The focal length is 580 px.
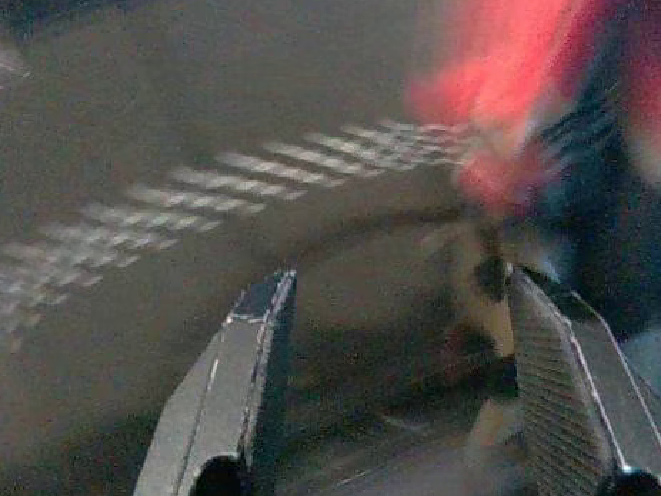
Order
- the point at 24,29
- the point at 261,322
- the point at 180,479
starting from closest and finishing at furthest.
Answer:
1. the point at 180,479
2. the point at 261,322
3. the point at 24,29

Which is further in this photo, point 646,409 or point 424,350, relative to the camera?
point 424,350

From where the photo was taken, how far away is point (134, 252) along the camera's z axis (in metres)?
0.296

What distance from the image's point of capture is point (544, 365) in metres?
0.090

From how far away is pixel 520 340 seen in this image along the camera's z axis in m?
0.103

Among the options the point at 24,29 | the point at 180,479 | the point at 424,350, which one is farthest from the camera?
the point at 424,350

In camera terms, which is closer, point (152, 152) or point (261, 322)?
point (261, 322)

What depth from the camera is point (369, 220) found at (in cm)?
32.7

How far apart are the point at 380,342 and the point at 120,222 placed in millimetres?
161

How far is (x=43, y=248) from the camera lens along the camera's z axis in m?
0.284

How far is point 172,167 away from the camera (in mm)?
291

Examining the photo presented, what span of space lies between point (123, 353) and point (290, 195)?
0.396ft

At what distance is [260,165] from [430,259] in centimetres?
11.4

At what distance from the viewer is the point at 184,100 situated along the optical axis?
0.935 feet

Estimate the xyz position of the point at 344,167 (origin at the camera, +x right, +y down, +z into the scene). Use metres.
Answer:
(0.008, -0.044, 0.315)

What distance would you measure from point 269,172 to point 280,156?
0.40 inches

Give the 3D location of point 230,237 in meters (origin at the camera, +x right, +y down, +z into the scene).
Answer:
(-0.053, -0.006, 0.308)

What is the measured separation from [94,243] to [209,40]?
11.6 cm

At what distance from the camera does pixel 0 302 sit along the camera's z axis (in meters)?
0.285

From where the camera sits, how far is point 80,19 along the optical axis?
26.5 cm

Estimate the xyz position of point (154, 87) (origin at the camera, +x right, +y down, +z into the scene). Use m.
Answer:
(-0.086, -0.079, 0.280)

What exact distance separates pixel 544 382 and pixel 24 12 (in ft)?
0.901

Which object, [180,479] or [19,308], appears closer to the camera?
[180,479]
